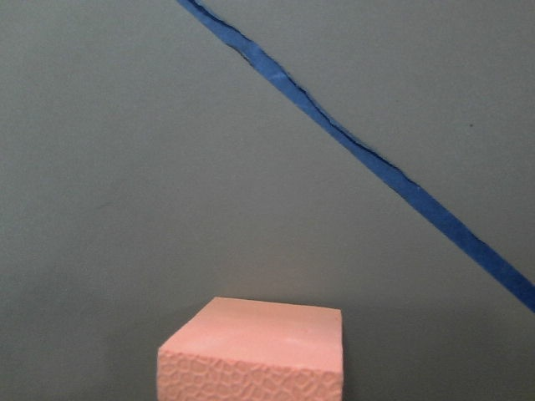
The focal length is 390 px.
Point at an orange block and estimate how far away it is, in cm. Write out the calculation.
Location: (244, 350)
Endpoints: (159, 349), (341, 349)
Size in pixels = 341 - 159 = 182 px
Actual size ~ 6.2 cm
Distance = focal length * actual size / size in pixels = 390 * 6.2 / 182 = 13.3 cm
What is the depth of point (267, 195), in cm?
18.7
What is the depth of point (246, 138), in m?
0.19
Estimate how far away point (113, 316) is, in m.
0.19
